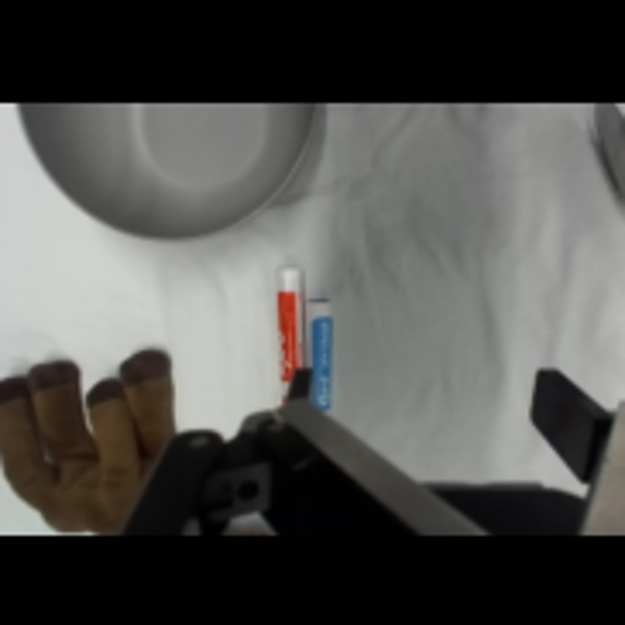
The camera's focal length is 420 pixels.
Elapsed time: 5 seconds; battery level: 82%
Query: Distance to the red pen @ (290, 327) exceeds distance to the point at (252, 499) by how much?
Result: Roughly 202 mm.
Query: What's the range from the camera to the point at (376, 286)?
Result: Roughly 298 mm.
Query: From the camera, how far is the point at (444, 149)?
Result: Roughly 282 mm.
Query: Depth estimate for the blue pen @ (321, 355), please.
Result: Roughly 305 mm.
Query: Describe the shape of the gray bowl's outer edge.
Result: The visible part of its edge is curved and looks round.
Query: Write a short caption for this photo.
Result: A robot gripper hovers over a white cloth near two markers, a brown glove and a gray bowl.
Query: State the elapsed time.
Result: The elapsed time is 5 seconds.
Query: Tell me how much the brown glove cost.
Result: Can't tell from the photo.
